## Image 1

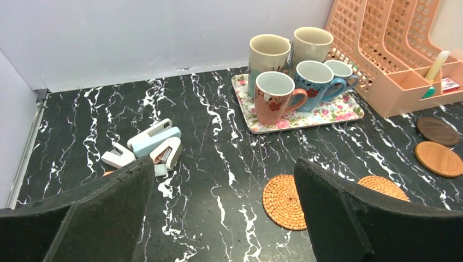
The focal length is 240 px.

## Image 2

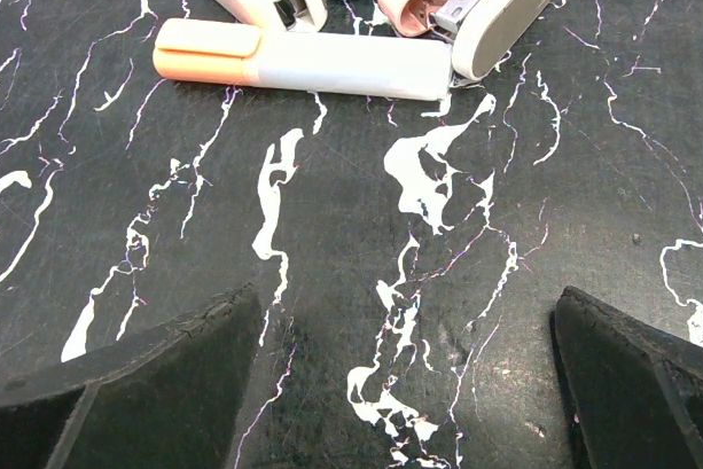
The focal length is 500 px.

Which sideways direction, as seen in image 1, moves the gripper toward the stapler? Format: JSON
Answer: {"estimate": "left"}
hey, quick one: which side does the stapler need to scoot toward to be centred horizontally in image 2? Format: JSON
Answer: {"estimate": "left"}
